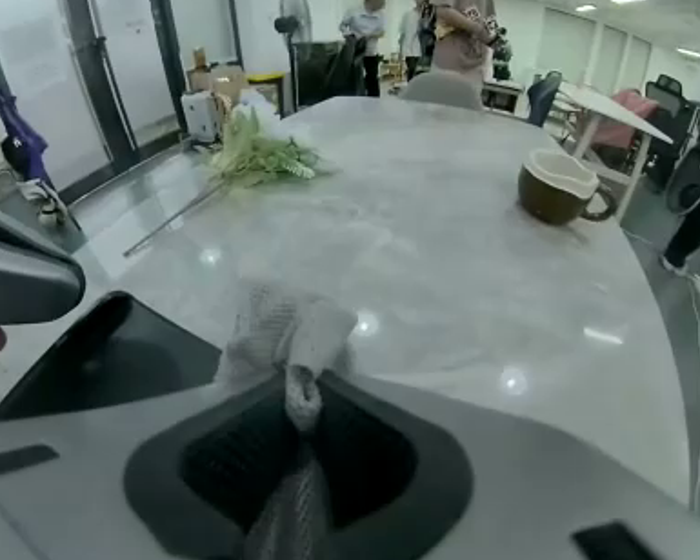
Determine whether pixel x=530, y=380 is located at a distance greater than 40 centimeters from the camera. No.
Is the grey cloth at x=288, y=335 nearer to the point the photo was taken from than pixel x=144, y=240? Yes.
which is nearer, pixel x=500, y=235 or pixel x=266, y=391 I'd say pixel x=266, y=391.
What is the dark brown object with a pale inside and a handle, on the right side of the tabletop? It looks like a cup or mug.
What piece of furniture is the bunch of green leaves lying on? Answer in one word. Table
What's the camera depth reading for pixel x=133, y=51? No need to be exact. Looks like 133 centimeters.
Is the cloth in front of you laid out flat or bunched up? The cloth is bunched up where the gripper is pinching it.
